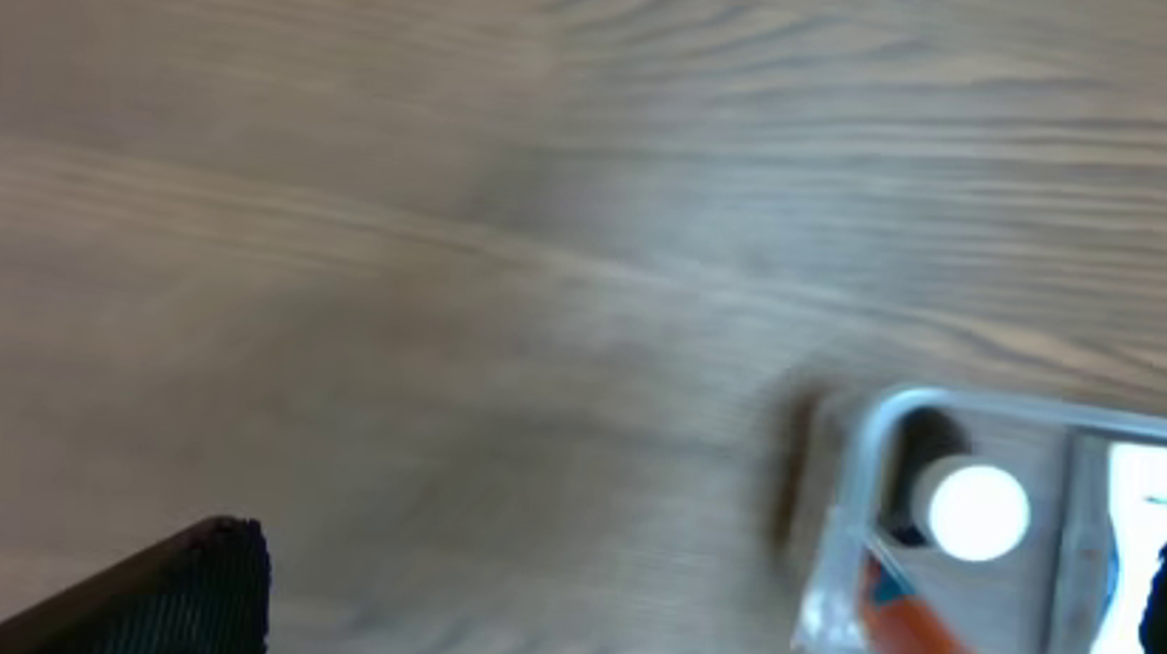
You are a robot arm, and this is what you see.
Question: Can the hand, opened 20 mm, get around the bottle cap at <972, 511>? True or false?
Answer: False

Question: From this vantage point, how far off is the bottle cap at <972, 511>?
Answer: Estimated at 28.4 cm.

